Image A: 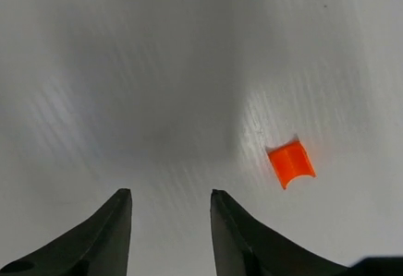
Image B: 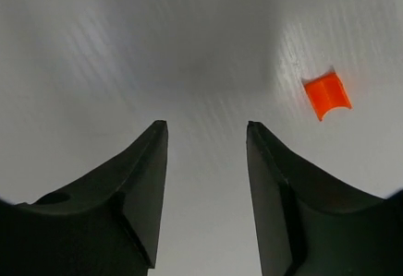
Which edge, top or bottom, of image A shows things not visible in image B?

Top

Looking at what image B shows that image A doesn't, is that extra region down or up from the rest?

Down

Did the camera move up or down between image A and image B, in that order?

Down

